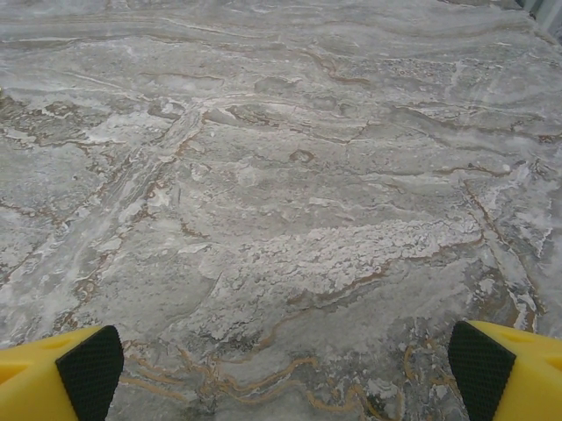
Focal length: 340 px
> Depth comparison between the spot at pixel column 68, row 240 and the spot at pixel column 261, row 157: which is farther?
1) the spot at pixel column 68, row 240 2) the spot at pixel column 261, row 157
2
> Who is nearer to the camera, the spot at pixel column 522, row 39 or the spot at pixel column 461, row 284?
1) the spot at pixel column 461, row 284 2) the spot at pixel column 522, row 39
1
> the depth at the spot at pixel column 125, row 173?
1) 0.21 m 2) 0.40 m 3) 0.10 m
1
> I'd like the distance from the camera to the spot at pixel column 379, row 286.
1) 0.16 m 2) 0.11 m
1
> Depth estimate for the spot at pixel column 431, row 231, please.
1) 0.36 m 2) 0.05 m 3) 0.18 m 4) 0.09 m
3
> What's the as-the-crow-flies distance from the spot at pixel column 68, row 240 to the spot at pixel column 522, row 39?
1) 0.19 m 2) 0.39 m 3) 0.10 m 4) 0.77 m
2
